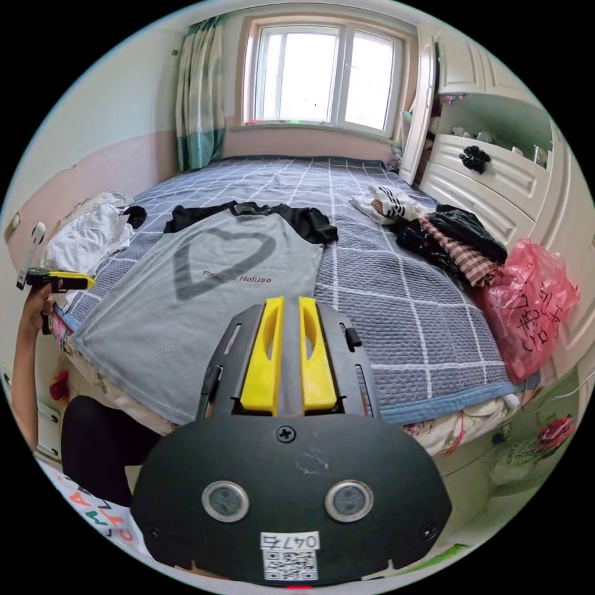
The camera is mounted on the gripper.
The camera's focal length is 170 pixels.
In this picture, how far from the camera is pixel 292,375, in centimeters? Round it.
Pixel 292,375 has a depth from the camera of 26 cm.

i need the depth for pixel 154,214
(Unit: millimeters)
The camera sees pixel 154,214 at a depth of 635 mm.

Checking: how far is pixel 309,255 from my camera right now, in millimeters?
The range from the camera to pixel 309,255 is 450 mm.

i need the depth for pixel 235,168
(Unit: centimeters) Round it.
In camera coordinates, pixel 235,168 has a depth of 126 cm.

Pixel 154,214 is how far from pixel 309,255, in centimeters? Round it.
The 3D distance between pixel 309,255 and pixel 154,214 comes to 85 cm.

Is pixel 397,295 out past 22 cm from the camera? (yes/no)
Yes.

